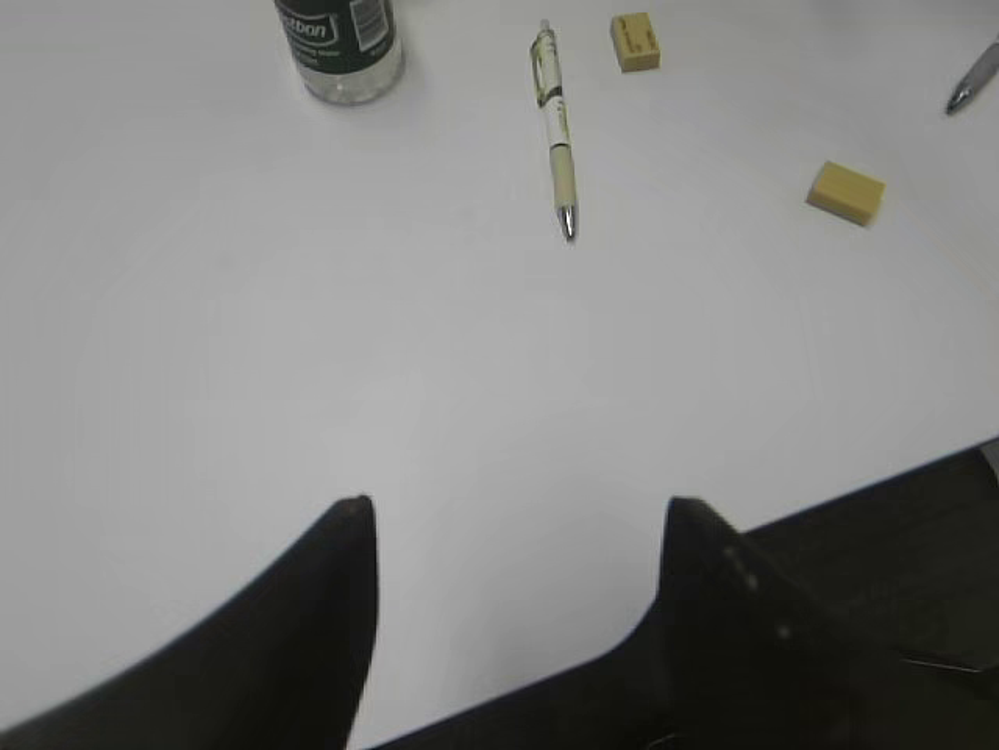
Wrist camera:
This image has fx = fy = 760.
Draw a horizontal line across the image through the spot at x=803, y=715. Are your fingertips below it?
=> no
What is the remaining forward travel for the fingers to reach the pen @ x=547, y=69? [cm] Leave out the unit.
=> 35.4
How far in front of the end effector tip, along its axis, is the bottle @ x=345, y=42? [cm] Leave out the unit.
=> 31.6
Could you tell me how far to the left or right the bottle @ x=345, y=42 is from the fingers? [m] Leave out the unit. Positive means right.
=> -0.082
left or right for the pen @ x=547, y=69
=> right
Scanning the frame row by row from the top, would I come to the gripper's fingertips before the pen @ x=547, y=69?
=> no
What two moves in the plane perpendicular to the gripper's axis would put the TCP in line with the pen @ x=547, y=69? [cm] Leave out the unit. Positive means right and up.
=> 2.2, 6.3
